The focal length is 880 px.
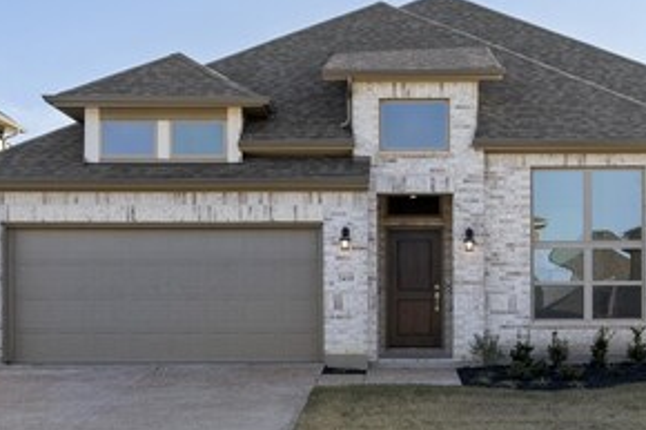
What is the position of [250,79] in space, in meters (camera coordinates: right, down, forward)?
(-1.39, -2.70, 17.93)

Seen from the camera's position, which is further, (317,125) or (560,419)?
(317,125)

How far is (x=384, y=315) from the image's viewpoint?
16.4m

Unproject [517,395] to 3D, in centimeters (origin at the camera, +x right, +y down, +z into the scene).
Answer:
(283, 263, 1257)

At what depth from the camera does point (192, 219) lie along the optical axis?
15.7 meters

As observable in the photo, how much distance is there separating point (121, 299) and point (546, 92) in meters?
8.63

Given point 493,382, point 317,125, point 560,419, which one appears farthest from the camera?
point 317,125

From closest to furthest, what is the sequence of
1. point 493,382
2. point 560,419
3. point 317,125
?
1. point 560,419
2. point 493,382
3. point 317,125

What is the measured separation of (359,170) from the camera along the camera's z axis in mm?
15371

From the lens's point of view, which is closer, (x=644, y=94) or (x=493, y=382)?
(x=493, y=382)

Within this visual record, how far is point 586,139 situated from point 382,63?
390cm

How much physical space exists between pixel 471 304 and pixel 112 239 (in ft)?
20.9

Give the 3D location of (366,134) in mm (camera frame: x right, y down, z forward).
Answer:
(790, -1426, 15725)

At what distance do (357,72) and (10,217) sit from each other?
21.3 ft

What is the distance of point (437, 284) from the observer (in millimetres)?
16557

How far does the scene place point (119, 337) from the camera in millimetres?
15993

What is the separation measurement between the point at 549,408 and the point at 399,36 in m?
9.22

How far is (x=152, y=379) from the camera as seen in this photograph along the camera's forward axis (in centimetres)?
1457

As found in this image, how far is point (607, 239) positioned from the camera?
595 inches

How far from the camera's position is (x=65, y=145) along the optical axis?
16928mm

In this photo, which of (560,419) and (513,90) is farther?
(513,90)

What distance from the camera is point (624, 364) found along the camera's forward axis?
47.2 ft

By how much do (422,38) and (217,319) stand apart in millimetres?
7059
